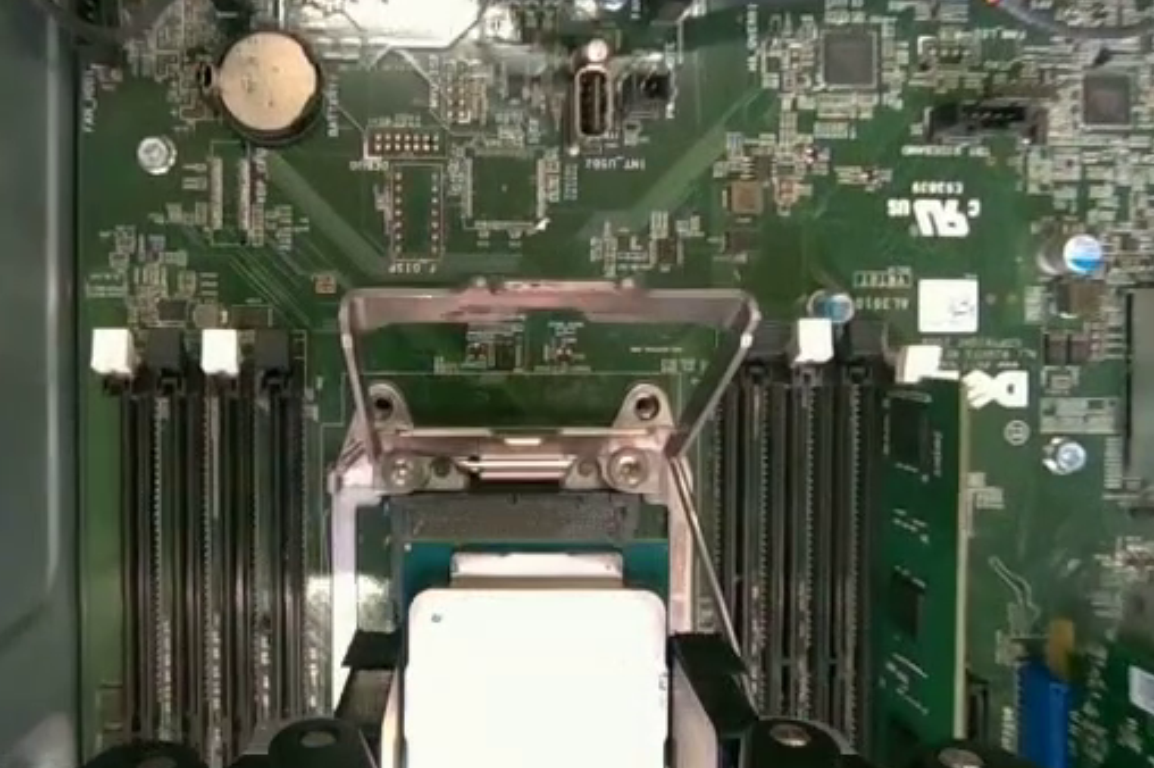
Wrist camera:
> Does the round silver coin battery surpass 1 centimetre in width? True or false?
true
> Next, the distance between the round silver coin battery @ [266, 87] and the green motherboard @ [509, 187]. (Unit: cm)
5.4
